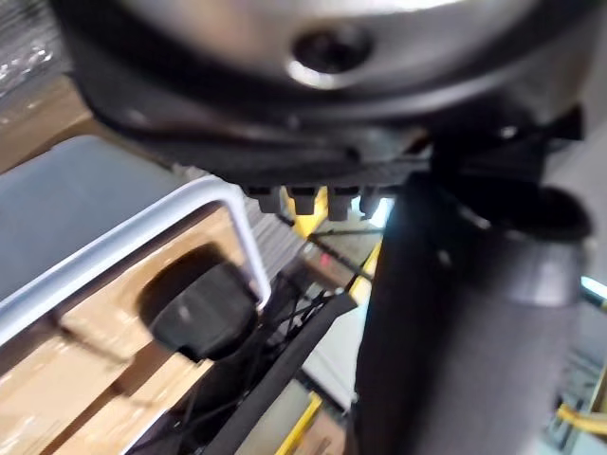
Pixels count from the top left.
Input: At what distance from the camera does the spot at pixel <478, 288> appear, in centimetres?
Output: ~4.2 centimetres
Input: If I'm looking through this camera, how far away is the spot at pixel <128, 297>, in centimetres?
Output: ~33.4 centimetres
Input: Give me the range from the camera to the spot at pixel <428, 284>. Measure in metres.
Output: ~0.049 metres
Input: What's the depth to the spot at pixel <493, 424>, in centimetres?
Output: ~4.7 centimetres
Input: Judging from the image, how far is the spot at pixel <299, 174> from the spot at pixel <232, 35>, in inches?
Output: ~1.1 inches
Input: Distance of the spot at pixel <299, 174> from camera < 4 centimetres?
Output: No
